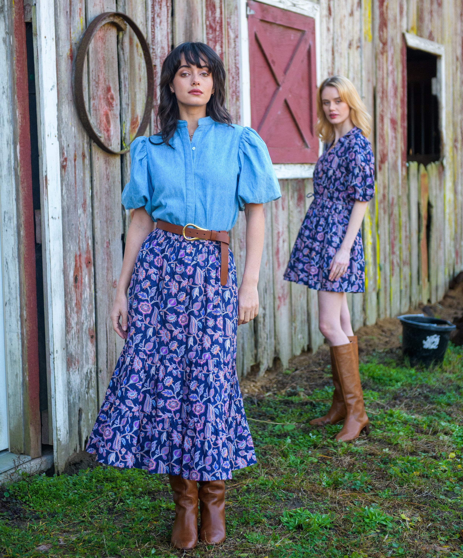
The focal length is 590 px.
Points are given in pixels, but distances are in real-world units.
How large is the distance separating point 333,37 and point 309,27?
457mm

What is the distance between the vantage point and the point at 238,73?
4.50 m

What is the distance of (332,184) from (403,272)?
3541 mm

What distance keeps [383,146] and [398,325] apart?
196 centimetres

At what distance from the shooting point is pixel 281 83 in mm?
4859

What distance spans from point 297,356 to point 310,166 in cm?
169

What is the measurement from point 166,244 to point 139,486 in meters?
1.35

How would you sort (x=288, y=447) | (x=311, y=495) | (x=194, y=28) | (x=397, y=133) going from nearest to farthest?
(x=311, y=495), (x=288, y=447), (x=194, y=28), (x=397, y=133)

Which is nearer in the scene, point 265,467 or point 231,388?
point 231,388

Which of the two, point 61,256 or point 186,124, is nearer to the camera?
point 186,124

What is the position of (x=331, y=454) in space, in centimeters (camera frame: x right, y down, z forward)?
(57, 100, 339)

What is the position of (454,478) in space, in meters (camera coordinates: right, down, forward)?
(1.14, 1.03, 3.05)

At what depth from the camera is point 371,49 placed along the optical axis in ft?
20.1

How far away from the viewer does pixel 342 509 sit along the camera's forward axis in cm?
276

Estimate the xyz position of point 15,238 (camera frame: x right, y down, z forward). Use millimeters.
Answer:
(-1129, -211, 3100)

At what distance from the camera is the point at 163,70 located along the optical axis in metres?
2.45

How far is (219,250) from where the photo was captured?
2457mm

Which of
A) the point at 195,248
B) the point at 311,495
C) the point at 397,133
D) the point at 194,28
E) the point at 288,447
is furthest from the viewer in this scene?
the point at 397,133

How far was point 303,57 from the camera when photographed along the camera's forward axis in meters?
5.08

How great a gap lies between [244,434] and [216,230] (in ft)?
2.88

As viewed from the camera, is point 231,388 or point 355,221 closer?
point 231,388

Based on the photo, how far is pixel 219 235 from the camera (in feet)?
8.02

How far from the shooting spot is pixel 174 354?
2.38 metres
